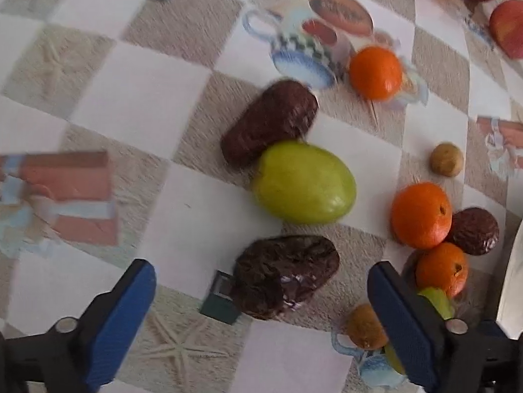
<question>Width of the green fruit seen at (302, 183) please. Give it in cm. Leave out the unit.</question>
<answer>5.0</answer>
<question>What distance is there between the dark brown wrinkled fruit seen at (475, 228) and the green fruit seen at (302, 183) in cm? Leave out the unit.</question>
<answer>13.2</answer>
<question>What's the distance to the dark brown wrinkled fruit seen at (475, 228) from the camera position in cm? Leave out the unit.</question>
<answer>16.4</answer>
<question>How far away does the green fruit seen at (302, 183) sit from the point where this was shot in cm? Leave out the unit.</question>
<answer>13.5</answer>
